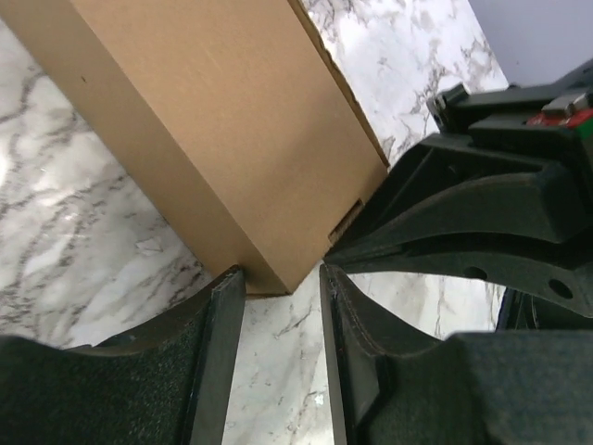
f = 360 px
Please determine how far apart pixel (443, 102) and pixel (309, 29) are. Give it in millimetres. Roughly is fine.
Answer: around 71 millimeters
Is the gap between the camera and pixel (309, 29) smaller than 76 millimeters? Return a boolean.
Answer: false
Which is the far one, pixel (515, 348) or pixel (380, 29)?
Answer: pixel (380, 29)
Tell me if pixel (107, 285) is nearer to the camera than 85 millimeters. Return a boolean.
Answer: false
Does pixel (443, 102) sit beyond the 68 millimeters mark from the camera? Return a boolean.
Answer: true
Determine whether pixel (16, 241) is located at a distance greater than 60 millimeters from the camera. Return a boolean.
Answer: true
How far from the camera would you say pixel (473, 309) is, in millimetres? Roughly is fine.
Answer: around 324 millimeters
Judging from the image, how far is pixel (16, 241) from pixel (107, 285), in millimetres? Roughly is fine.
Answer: around 35 millimeters
